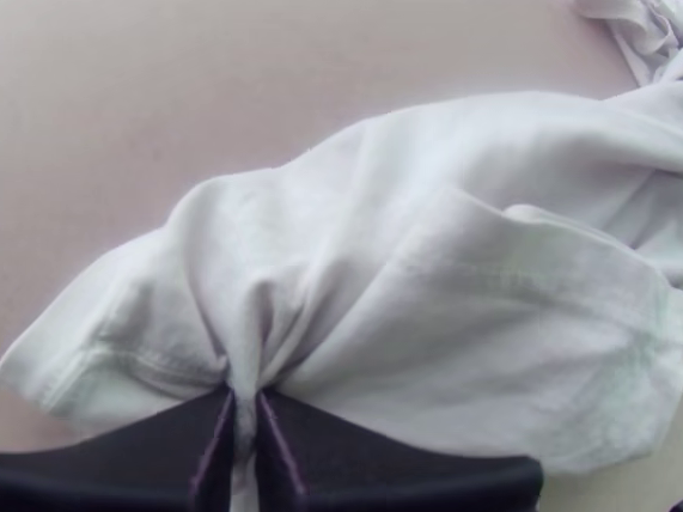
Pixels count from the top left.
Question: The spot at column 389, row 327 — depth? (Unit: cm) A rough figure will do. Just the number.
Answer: 12

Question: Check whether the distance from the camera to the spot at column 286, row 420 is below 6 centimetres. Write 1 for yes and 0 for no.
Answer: 0

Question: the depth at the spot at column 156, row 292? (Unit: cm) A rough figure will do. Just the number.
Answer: 10

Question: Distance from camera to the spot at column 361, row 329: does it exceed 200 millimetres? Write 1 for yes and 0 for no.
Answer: 0

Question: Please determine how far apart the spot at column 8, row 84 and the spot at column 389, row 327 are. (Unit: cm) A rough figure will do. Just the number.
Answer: 17

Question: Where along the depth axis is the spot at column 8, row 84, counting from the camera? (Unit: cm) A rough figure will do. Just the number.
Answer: 12

